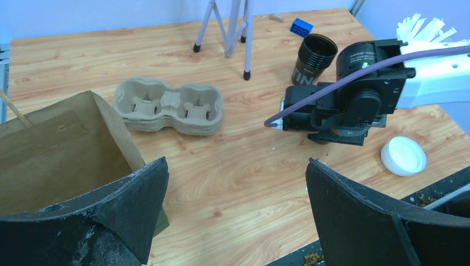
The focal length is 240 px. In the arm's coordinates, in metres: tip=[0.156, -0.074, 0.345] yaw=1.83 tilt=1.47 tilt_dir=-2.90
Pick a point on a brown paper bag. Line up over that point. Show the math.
Brown paper bag: at (50, 150)
Spot straight below the gripper: (210, 245)
Gap right in the picture ≈ -0.192 m
Gap up in the picture ≈ 0.061 m
Picture right, in the arm's axes = (cos(yaw), sin(yaw)) = (cos(1.83), sin(1.83)) = (-0.256, 0.967)
Picture up, in the arm's axes = (-sin(yaw), cos(yaw)) = (-0.967, -0.256)
Move = gap right × picture right + gap up × picture up = -0.192 × (-0.256, 0.967) + 0.061 × (-0.967, -0.256) = (-0.010, -0.201) m
Target = tip + move = (0.156, -0.074) + (-0.010, -0.201) = (0.146, -0.275) m
Length of the move = √((-0.010)² + (-0.201)²) = 0.201 m
Lined up already (within 0.02 m)? 0.201 ≥ 0.02, so no
